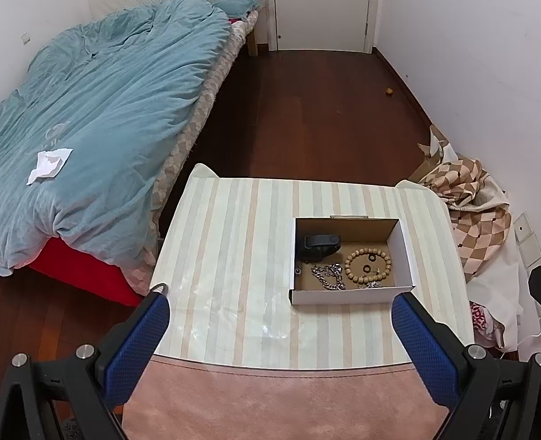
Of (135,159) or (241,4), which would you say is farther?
(241,4)

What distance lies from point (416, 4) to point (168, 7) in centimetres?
156.5

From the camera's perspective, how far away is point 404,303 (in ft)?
0.32

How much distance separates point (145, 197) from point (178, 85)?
36.5cm

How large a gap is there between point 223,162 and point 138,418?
3.704 ft

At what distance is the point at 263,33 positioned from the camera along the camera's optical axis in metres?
1.96

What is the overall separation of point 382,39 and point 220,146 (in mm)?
1703

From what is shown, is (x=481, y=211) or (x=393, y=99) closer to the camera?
(x=481, y=211)

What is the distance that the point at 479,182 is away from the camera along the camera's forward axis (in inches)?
30.30

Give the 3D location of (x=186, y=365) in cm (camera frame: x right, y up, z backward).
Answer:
(-13.1, -22.5, -36.3)

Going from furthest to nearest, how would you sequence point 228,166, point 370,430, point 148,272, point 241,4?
point 241,4 > point 228,166 > point 148,272 > point 370,430

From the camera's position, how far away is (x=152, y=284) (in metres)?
0.45

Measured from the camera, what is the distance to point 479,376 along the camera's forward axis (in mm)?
51

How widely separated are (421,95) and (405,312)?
5.595 ft

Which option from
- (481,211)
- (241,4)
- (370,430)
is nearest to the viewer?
(370,430)

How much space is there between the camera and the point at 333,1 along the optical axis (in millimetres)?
1656

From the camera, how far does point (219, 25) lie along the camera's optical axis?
39.65 inches

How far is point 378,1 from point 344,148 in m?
1.59

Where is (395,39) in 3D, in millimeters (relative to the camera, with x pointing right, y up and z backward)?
(917, 1341, -1536)

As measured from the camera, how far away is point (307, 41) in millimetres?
2016

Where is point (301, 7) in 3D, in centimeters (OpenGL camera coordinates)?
(24.3, 175.4, -173.9)

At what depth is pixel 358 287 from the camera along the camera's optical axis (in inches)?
16.56

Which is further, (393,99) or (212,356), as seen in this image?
(393,99)
